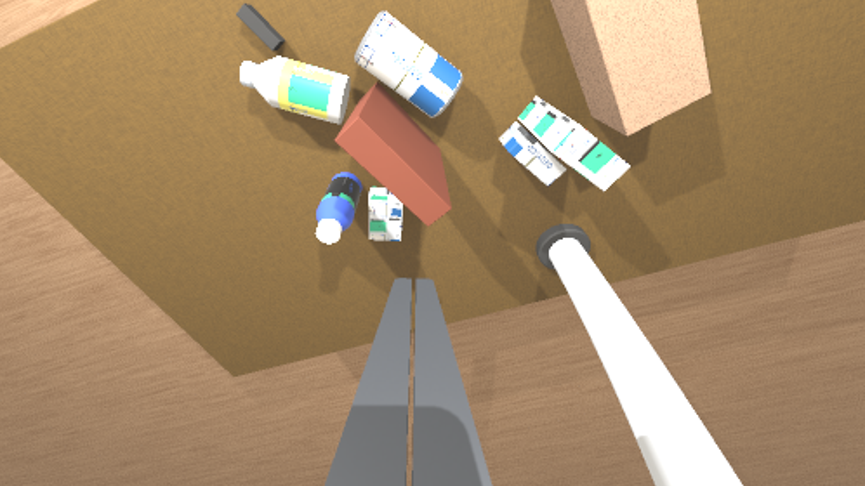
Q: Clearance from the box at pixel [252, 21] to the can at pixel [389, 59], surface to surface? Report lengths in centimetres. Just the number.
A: 9.3
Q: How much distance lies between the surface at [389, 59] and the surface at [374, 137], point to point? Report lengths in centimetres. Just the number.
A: 12.8
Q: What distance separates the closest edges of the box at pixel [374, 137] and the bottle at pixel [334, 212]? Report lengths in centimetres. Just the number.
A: 9.3
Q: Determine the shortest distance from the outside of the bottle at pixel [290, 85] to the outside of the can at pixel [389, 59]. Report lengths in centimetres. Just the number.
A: 2.1
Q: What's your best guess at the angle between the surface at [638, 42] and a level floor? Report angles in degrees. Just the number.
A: 0
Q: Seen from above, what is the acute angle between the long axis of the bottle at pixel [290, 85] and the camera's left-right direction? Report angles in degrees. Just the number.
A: 17
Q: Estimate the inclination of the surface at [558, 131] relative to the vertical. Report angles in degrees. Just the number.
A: 1
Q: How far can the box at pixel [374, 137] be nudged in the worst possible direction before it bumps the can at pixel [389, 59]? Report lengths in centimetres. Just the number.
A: 1.0
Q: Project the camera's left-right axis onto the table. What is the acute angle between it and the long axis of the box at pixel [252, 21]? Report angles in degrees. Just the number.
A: 50
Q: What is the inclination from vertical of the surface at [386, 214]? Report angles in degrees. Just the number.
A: 90
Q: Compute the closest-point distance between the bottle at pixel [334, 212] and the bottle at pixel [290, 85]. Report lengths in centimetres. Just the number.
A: 8.5
